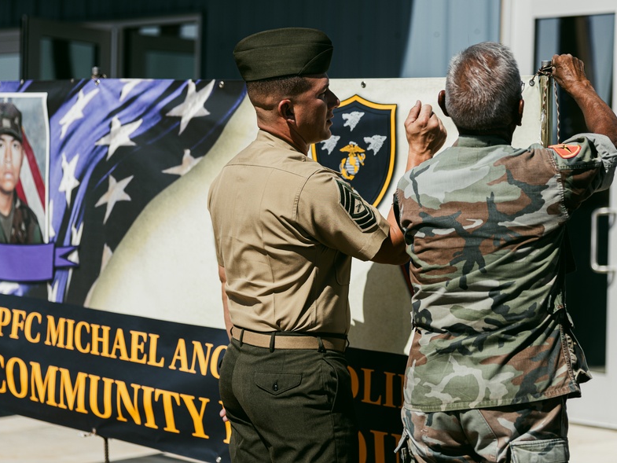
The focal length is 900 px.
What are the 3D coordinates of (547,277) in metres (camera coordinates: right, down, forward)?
(0.52, 0.10, 1.94)

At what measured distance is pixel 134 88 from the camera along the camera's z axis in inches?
137

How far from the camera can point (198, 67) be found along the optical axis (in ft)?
21.5

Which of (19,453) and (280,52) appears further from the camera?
(19,453)

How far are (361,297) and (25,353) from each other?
5.46 ft

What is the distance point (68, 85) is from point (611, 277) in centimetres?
303

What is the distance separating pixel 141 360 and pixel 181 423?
298mm

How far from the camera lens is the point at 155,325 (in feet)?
11.1

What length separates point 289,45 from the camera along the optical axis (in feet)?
7.33

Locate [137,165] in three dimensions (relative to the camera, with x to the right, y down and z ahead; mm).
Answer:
(-653, -253, 3443)

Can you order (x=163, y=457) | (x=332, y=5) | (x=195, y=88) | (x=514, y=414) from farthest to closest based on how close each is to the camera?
1. (x=332, y=5)
2. (x=163, y=457)
3. (x=195, y=88)
4. (x=514, y=414)

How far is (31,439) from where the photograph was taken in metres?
4.68

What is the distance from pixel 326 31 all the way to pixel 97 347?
10.1 feet

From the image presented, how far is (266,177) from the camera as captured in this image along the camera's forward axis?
2232mm

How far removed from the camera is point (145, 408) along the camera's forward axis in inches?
134

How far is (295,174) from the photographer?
2.20 metres

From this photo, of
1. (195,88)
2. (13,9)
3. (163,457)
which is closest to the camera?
(195,88)

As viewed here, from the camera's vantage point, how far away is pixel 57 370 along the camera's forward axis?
3.66 metres

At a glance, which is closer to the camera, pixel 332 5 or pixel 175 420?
pixel 175 420

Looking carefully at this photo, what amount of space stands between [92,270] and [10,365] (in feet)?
2.09

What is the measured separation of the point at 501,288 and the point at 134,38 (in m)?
5.77

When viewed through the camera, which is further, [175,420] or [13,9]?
[13,9]

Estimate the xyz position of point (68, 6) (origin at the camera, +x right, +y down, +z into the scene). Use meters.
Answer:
(-1.98, -1.86, 7.44)
